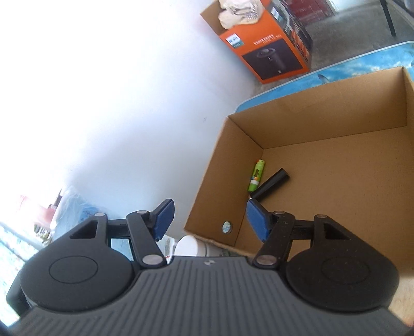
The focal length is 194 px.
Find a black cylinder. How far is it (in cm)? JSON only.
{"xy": [270, 182], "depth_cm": 34.2}
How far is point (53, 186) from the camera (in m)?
0.621
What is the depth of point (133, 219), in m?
0.086
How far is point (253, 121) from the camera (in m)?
0.351
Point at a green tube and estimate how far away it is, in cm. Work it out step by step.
Position in the image: (256, 174)
Edge pixels: (252, 192), (262, 159)
Apparent size = √((262 − 252)² + (192 − 159)²) = 34 px
Physical size ≈ 7.1 cm
Distance = focal length × physical size / apparent size = 194 × 7.1 / 34 = 40.5 cm
